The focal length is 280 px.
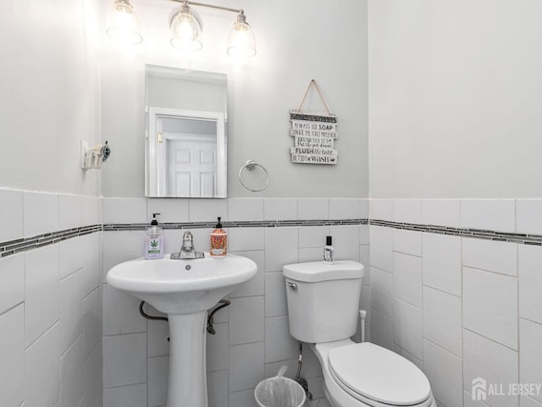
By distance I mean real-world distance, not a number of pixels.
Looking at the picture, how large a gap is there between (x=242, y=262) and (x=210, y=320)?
40 cm

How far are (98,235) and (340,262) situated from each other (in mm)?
1217

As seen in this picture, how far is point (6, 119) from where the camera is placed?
64 cm

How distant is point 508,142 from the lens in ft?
3.30

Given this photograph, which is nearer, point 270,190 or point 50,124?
point 50,124

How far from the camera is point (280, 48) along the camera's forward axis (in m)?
1.57

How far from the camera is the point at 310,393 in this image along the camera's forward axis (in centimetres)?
153

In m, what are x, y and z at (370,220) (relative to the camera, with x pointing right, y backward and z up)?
(0.60, -1.73, -0.10)

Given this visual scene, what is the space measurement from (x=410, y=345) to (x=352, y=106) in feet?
4.39

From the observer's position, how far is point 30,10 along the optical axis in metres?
0.73

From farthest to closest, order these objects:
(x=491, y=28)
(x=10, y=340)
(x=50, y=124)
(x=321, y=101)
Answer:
(x=321, y=101) → (x=491, y=28) → (x=50, y=124) → (x=10, y=340)

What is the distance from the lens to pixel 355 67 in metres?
1.71

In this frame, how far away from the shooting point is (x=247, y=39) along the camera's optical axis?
1417mm

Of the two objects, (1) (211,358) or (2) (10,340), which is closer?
(2) (10,340)

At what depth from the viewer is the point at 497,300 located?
1028 mm

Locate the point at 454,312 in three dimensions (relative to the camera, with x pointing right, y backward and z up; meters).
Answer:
(0.76, -1.18, -0.45)

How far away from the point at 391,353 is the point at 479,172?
82 cm

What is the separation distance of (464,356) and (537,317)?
350 mm

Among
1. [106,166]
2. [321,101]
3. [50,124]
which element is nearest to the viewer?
[50,124]

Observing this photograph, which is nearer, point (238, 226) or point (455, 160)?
point (455, 160)

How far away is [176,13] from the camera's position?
134cm

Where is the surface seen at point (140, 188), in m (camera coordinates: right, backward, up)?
(-0.64, -1.36, 0.07)

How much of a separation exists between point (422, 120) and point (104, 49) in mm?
1549
